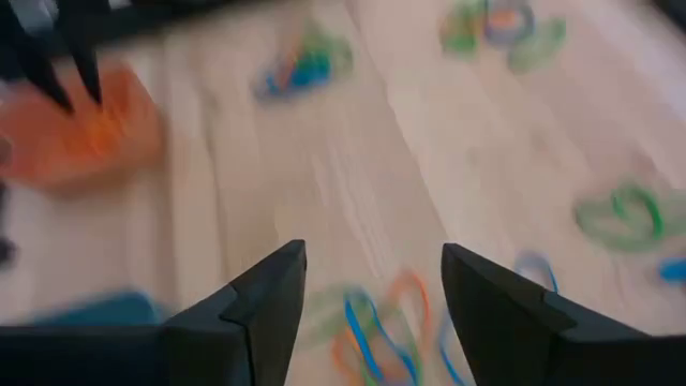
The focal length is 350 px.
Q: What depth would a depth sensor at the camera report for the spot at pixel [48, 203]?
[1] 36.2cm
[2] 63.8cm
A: 1
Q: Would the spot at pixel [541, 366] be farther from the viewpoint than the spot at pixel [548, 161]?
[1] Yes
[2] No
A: 2
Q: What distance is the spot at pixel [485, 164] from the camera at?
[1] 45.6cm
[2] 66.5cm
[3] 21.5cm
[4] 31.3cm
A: 4
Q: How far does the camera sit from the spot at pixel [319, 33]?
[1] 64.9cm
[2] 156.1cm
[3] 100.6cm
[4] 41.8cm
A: 4
